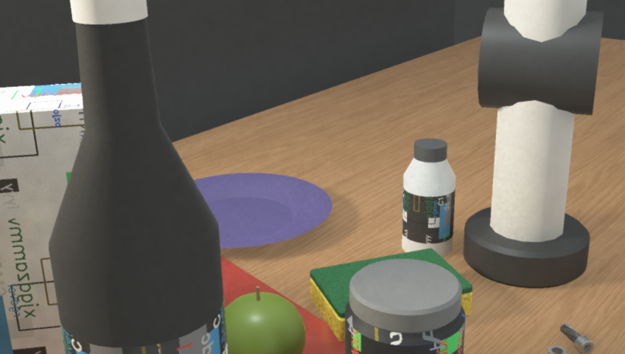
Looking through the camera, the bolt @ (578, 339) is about 23.1 inches away.
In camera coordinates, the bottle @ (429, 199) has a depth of 28.1 inches.
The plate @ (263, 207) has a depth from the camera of 33.1 inches.
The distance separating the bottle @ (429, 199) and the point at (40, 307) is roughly 14.2 inches.
